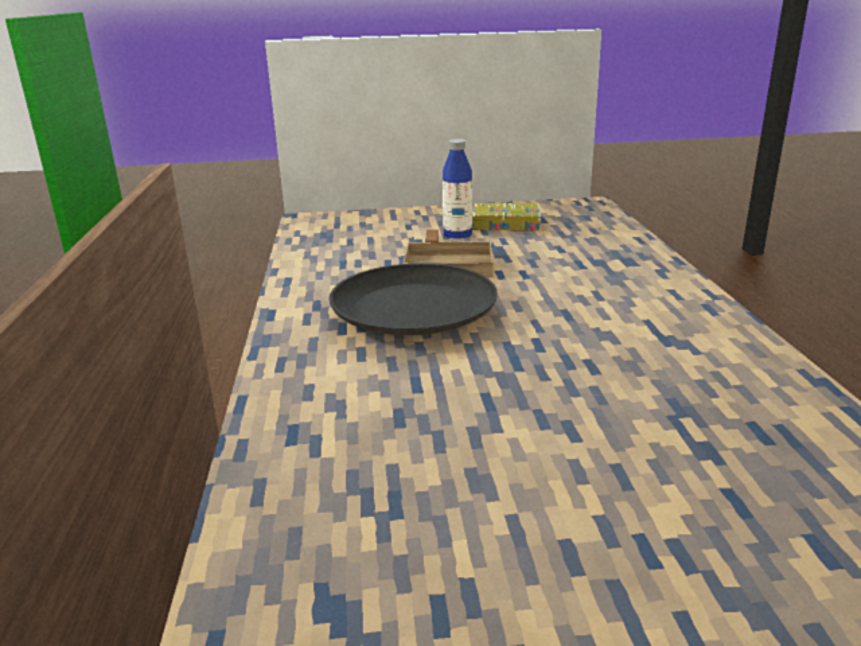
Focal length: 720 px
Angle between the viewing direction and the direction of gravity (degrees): 65
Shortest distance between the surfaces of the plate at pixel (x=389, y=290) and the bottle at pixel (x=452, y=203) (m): 0.206
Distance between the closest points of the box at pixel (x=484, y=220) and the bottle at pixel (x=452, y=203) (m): 0.008
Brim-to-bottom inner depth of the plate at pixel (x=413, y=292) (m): 0.022
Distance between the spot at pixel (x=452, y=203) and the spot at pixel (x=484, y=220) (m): 0.088
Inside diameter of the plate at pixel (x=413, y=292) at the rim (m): 0.228
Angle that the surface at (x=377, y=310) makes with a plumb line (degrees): 90
